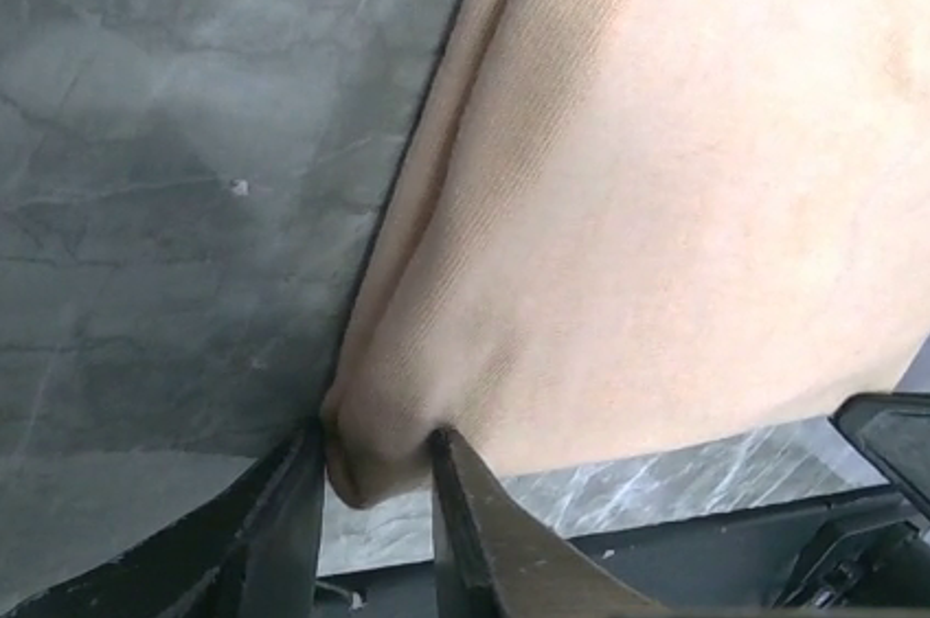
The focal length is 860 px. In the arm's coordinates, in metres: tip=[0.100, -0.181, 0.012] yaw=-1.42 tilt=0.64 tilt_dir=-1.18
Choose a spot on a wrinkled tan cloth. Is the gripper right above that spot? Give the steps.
Wrinkled tan cloth: at (770, 69)
Spot straight below the gripper: (375, 444)
Offset right in the picture ≈ 0.080 m
Offset up in the picture ≈ 0.049 m
Picture right, in the arm's axes = (cos(yaw), sin(yaw)) = (cos(-1.42), sin(-1.42)) = (0.150, -0.989)
Picture up, in the arm's axes = (-sin(yaw), cos(yaw)) = (0.989, 0.150)
Move = offset right * picture right + offset up * picture up = 0.080 * (0.150, -0.989) + 0.049 * (0.989, 0.150) = (0.060, -0.072) m
Goal = tip + move = (0.100, -0.181) + (0.060, -0.072) = (0.160, -0.253) m
Length of the move = sqrt(0.060^2 + (-0.072)^2) = 0.094 m
Lined up (within 0.02 m)? 0.094 >= 0.02, so no
